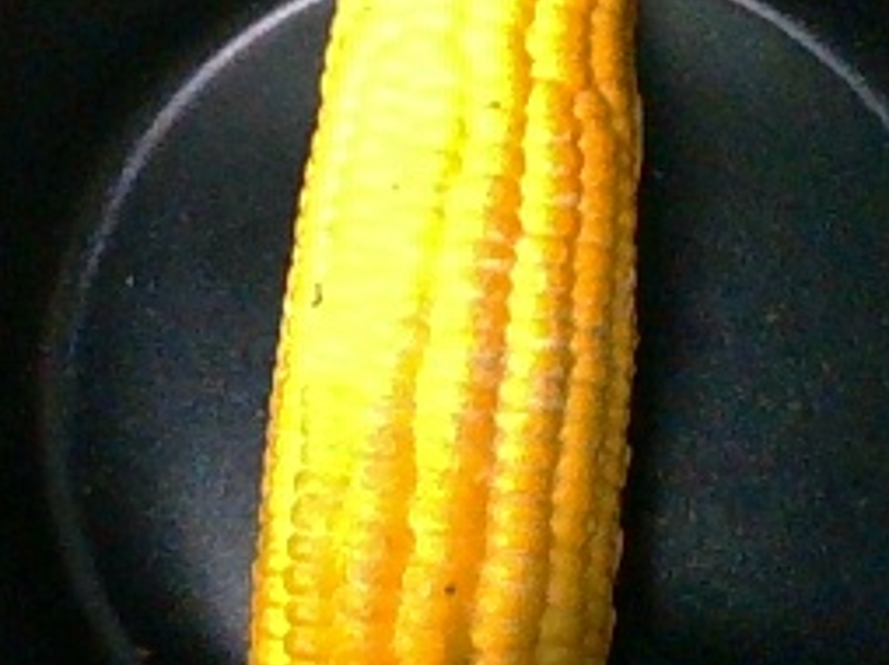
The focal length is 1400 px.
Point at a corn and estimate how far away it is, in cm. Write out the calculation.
Position in the image: (446, 449)
Edges: (279, 359), (627, 394)
Size in the image = √((627 - 279)² + (394 - 359)²) = 350 px
Real size ≈ 4.7 cm
Depth = focal length · real size / size in the image = 1400 · 4.7 / 350 = 18.8 cm
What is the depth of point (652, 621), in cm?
20.5
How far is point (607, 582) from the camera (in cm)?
18.4
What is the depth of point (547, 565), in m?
0.177
